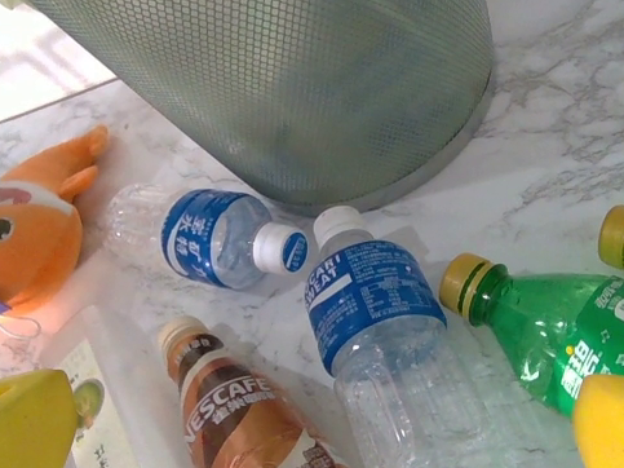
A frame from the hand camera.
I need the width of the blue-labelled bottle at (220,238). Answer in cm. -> 5.9 centimeters
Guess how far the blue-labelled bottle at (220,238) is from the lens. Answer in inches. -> 12.2 inches
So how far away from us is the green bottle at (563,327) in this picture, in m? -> 0.193 meters
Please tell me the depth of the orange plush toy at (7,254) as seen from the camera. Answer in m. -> 0.385 meters
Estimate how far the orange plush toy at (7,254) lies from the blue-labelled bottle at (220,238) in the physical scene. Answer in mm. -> 195 millimeters
